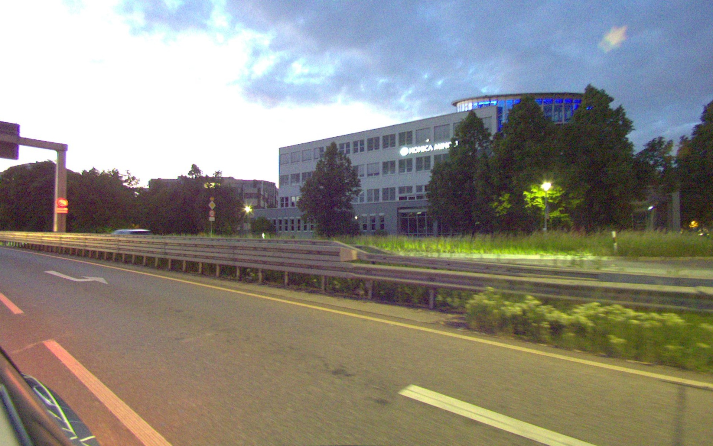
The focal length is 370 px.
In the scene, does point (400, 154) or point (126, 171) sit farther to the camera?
point (126, 171)

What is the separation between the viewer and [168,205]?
62.8 meters

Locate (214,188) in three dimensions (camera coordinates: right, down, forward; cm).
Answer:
(-1891, -439, 5134)

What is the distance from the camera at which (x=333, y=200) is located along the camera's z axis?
3969 cm

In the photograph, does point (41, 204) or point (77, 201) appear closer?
point (77, 201)

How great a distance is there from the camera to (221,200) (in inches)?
1923

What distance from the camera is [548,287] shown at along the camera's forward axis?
5.32m

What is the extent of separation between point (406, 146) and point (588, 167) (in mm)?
26042

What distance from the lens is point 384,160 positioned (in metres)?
52.3

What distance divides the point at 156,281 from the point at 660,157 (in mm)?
34031

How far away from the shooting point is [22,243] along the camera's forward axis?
25593 mm

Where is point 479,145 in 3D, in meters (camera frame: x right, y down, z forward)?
(12.67, -7.33, 36.44)

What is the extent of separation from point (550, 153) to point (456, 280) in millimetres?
24560

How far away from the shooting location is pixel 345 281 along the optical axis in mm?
8442

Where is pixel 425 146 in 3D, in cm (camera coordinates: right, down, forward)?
(978, -964, 4873)

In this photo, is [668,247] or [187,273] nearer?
[187,273]

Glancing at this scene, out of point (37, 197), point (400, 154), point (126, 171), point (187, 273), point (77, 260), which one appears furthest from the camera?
point (126, 171)

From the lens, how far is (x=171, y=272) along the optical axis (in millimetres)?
12525

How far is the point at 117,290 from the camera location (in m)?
8.86

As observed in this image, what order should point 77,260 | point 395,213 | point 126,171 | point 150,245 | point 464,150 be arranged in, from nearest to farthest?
point 150,245 < point 77,260 < point 464,150 < point 395,213 < point 126,171

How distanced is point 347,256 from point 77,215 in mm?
55283

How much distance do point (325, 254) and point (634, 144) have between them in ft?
100

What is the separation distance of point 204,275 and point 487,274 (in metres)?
8.79
